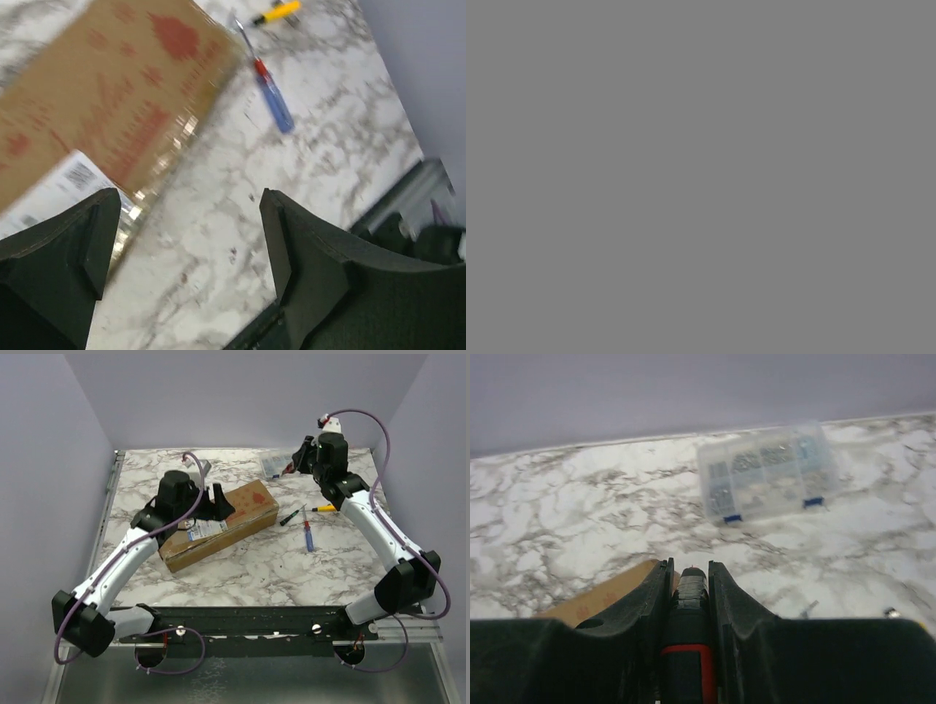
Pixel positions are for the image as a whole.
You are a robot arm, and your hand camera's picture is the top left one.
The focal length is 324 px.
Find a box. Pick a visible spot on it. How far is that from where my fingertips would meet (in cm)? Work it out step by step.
Where the fingertips would meet: at (190, 196), depth ≈ 14.9 cm
Box: at (88, 110), depth ≈ 24.9 cm
Ahead = object depth − fingertip depth = 24.9 − 14.9 = 10.0 cm
Right of the fingertips ≈ -8.4 cm
Down from the fingertips ≈ -5.3 cm
Distance = √(ahead² + right² + down²) = √(10.0² + (-8.4)² + (-5.3)²) = 14.1 cm
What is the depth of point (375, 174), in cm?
60.7
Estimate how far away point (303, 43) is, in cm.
56.8
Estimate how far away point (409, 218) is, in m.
0.630
